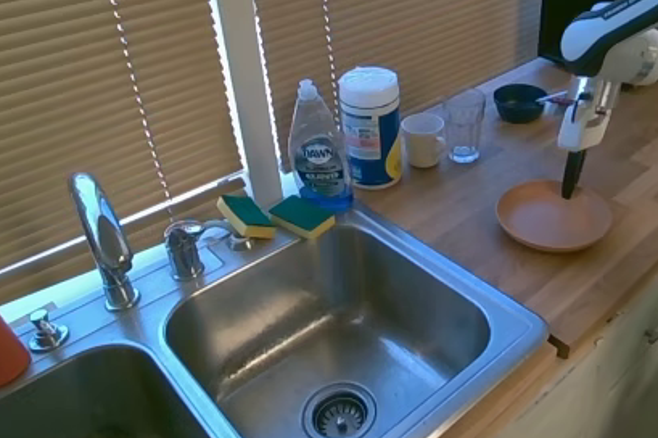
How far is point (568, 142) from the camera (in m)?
1.07
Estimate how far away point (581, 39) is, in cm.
98.4
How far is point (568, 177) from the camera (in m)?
1.16
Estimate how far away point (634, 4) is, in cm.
91.0
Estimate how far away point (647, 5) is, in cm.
89.1
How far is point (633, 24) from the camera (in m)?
0.91
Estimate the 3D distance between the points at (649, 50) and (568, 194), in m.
0.30
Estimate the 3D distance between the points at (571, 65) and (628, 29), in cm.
11.3
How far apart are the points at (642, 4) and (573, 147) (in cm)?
27.2
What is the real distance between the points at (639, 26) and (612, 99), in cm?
23.0
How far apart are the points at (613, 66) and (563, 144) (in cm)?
15.5
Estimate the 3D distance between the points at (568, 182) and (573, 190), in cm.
1.8
